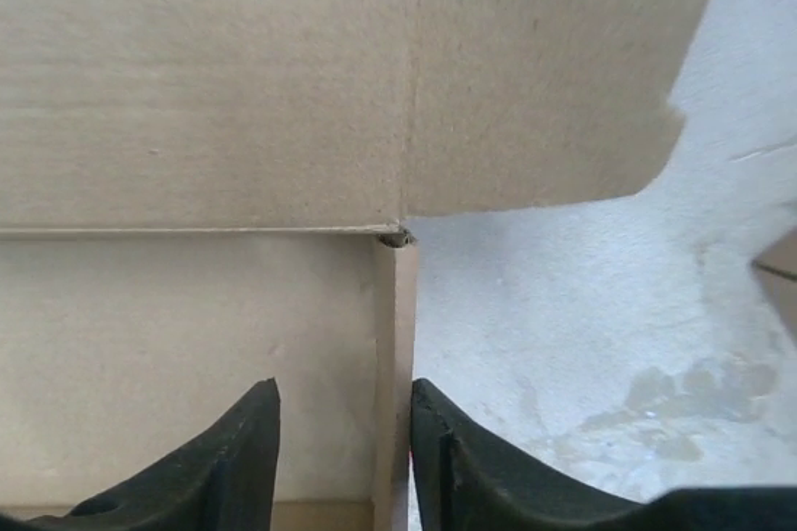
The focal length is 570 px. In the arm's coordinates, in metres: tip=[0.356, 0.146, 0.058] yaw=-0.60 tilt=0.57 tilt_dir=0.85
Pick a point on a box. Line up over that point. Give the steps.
Box: pixel (775, 266)
Where the gripper would land: (330, 337)
Error right in the image ≈ 0.147 m
Error up in the image ≈ 0.021 m
Image right, in the arm's axes = (cos(yaw), sin(yaw)) = (cos(-0.60), sin(-0.60)) = (0.825, -0.565)
Image up, in the arm's axes = (-sin(yaw), cos(yaw)) = (0.565, 0.825)
Move = error right × image right + error up × image up = 0.147 × (0.825, -0.565) + 0.021 × (0.565, 0.825) = (0.133, -0.066) m
Target = tip + move = (0.356, 0.146) + (0.133, -0.066) = (0.489, 0.080) m
Distance to move = √(0.133² + (-0.066)²) = 0.148 m
Lined up already (within 0.02 m)? 0.148 ≥ 0.02, so no
